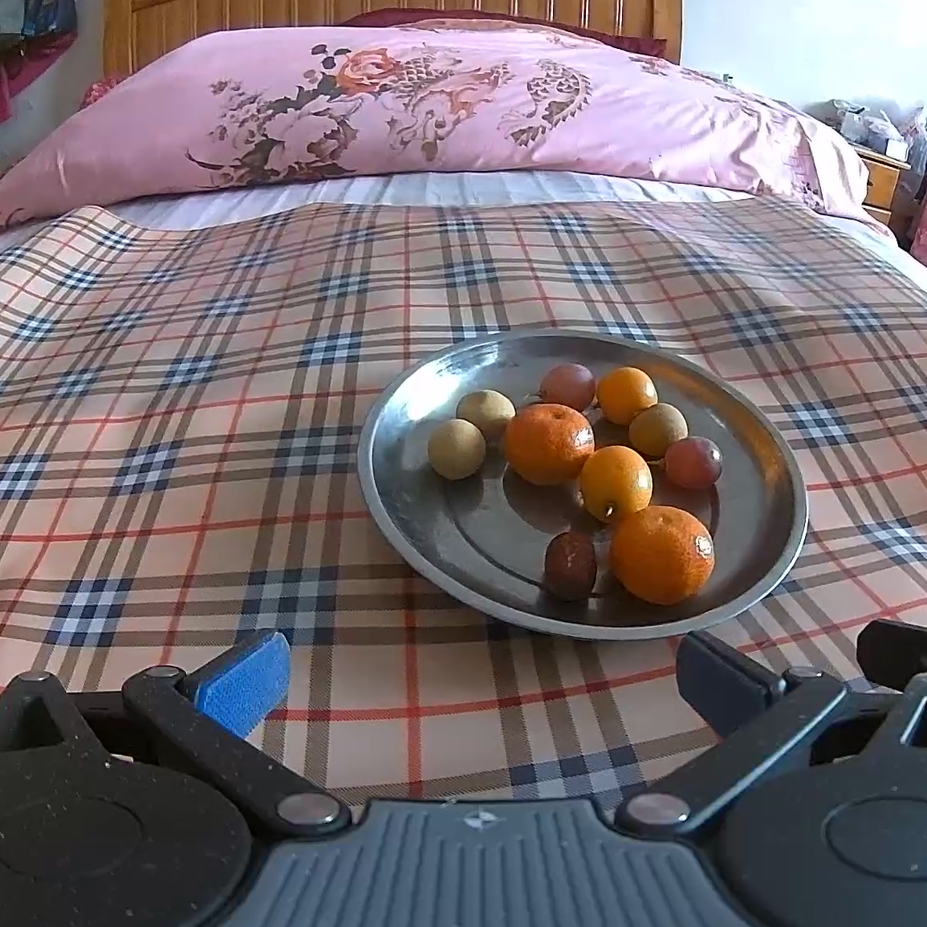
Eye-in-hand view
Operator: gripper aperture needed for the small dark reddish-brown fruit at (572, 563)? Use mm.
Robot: roughly 21 millimetres
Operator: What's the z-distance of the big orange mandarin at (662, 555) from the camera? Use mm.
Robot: roughly 225 millimetres
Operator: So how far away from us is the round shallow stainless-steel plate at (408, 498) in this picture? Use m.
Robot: roughly 0.270 metres
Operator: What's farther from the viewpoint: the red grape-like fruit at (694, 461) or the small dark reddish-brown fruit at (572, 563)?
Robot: the red grape-like fruit
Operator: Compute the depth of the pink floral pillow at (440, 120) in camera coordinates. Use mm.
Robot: roughly 720 millimetres
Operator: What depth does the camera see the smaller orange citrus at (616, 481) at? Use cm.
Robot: roughly 25.8 centimetres
